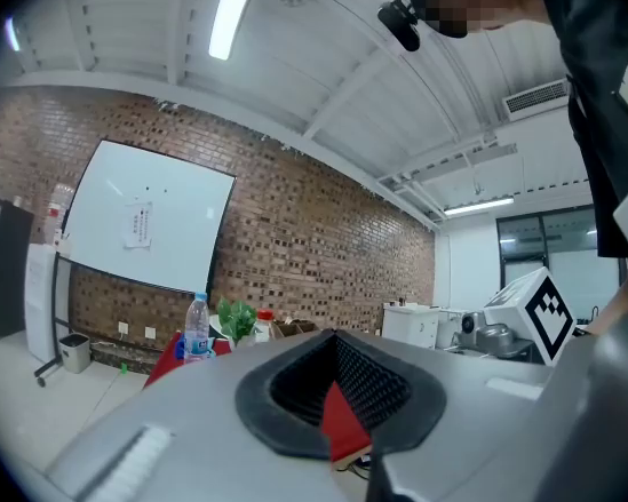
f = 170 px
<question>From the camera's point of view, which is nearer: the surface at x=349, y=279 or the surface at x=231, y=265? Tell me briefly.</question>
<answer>Closer: the surface at x=231, y=265</answer>
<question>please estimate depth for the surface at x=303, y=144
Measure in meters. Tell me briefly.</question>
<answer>It's 1.91 meters away.</answer>
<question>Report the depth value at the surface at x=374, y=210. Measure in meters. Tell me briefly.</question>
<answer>2.42 meters, roughly.</answer>
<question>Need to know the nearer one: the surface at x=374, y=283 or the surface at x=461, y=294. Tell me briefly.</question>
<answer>The surface at x=374, y=283 is closer.</answer>
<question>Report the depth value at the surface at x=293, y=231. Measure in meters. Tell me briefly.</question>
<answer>Around 1.78 meters.</answer>
